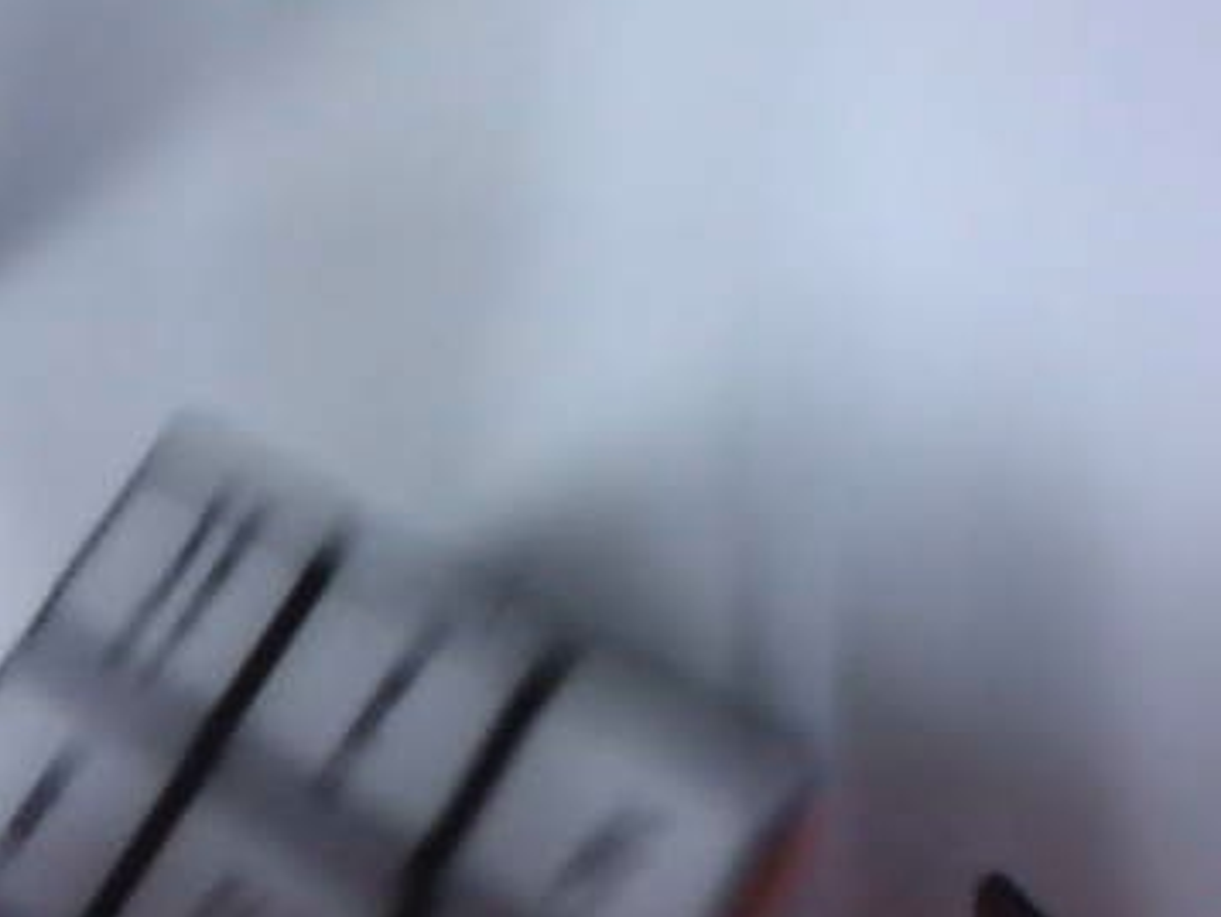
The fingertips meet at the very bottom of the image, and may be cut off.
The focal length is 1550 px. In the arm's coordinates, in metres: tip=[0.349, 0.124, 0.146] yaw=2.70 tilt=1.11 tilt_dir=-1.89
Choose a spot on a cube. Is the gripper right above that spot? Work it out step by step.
Cube: pixel (282, 846)
Going straight down, the gripper lands at: (391, 913)
Error right in the picture: about -0.008 m
Error up in the picture: about 0.004 m
Picture right, in the arm's axes = (cos(yaw), sin(yaw)) = (cos(2.70), sin(2.70)) = (-0.904, 0.427)
Picture up, in the arm's axes = (-sin(yaw), cos(yaw)) = (-0.427, -0.904)
Move = error right * picture right + error up * picture up = -0.008 * (-0.904, 0.427) + 0.004 * (-0.427, -0.904) = (0.006, -0.007) m
Target = tip + move = (0.349, 0.124) + (0.006, -0.007) = (0.355, 0.117) m
Length of the move = sqrt(0.006^2 + (-0.007)^2) = 0.009 m
Lined up (within 0.02 m)? 0.009 < 0.02, so yes
